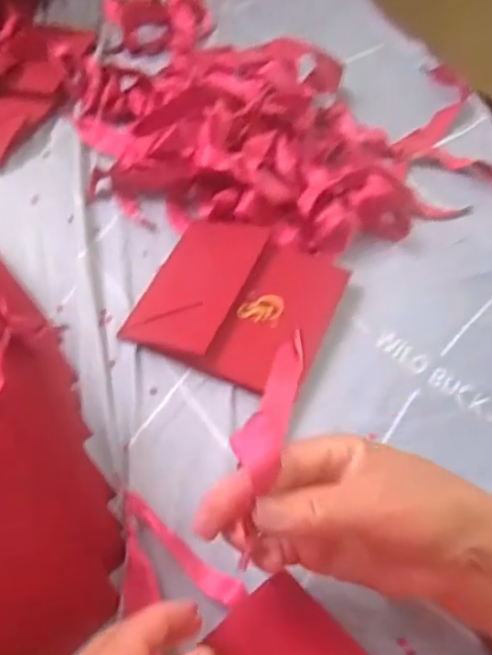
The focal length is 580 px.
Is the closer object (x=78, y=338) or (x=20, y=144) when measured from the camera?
(x=78, y=338)

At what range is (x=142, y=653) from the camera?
0.211m

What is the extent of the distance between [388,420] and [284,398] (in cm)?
7.8

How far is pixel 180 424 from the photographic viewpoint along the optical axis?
39.1 centimetres

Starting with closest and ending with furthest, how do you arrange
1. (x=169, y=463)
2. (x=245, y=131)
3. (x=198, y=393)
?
(x=169, y=463)
(x=198, y=393)
(x=245, y=131)

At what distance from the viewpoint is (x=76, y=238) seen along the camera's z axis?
19.51 inches

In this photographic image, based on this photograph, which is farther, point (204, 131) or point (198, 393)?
point (204, 131)

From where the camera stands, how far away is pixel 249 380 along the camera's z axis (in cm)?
42.3

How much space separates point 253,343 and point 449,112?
0.407 meters

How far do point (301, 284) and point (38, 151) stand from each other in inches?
11.36

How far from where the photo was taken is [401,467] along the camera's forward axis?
263mm

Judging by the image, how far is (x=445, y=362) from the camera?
0.478 m

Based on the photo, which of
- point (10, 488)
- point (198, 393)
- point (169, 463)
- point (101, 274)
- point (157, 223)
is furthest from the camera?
point (157, 223)

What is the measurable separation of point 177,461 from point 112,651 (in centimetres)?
17.0

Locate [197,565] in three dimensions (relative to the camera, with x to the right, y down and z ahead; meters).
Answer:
(-0.028, 0.141, 0.317)

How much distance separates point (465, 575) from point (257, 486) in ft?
0.355

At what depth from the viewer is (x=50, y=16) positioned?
2.449ft

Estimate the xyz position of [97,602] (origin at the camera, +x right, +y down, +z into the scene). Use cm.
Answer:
(-7.9, 14.8, 27.8)

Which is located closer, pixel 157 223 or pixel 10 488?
pixel 10 488

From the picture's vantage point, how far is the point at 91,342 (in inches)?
16.82

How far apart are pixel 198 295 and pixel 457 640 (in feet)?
0.958

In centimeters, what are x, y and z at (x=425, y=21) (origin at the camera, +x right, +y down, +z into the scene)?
(30.5, -51.5, 126.8)

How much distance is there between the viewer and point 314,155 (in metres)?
0.612
